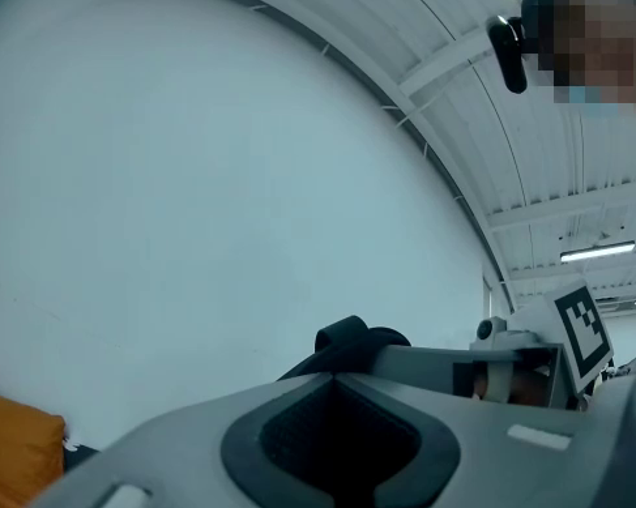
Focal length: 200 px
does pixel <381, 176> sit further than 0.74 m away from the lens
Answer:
Yes.
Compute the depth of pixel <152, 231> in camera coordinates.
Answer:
0.42 m.
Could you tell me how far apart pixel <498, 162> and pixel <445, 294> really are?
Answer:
1.46 m.
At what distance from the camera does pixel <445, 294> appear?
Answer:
1.25 m.
